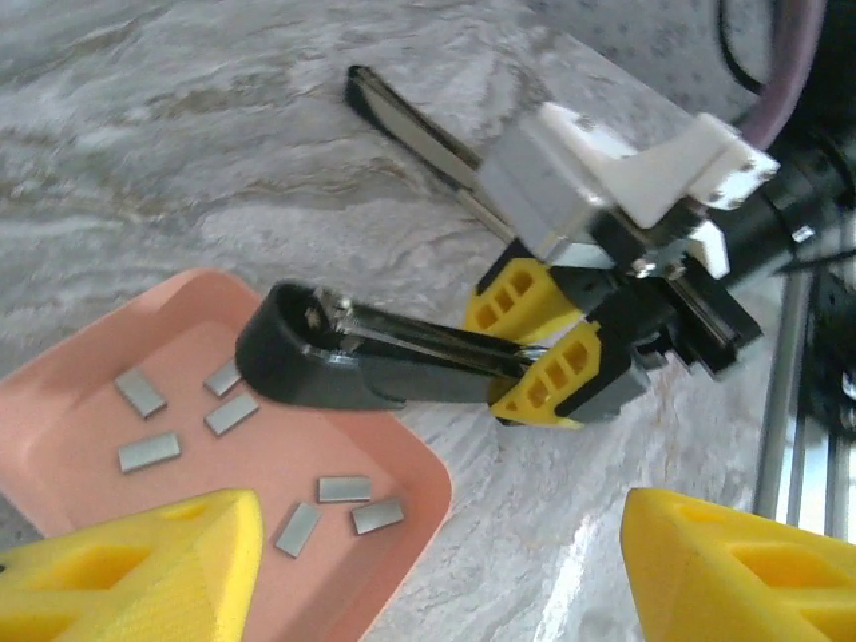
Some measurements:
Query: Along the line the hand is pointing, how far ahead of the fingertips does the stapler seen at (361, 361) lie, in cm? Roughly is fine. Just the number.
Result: 6
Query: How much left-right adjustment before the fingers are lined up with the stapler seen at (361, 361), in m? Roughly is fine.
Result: left: 0.02
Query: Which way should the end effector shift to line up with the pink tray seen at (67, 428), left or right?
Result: left
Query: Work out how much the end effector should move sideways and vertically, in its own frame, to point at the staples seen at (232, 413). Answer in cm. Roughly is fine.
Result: left: 11, down: 9
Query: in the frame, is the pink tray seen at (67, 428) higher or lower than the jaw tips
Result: higher
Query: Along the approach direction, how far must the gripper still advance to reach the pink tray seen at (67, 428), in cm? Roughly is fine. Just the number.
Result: 13
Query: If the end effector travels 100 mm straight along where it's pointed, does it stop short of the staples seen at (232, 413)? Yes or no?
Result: yes
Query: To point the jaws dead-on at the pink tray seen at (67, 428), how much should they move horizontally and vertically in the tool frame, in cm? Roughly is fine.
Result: left: 18, down: 8
